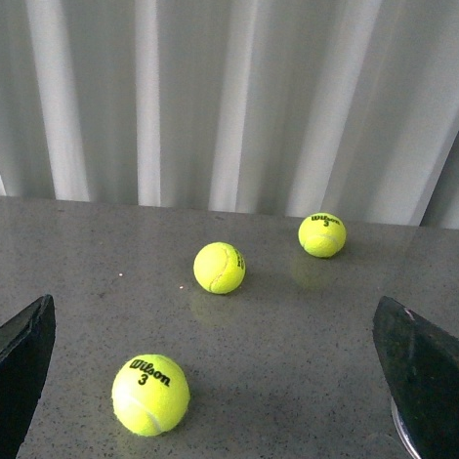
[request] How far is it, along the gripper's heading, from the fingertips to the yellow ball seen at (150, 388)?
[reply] about 136mm
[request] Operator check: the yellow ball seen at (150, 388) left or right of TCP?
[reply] left
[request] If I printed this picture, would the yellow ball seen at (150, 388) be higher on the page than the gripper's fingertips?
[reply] no
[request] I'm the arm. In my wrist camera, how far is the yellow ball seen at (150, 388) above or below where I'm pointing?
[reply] 205mm down
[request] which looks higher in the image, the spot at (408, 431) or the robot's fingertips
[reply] the robot's fingertips
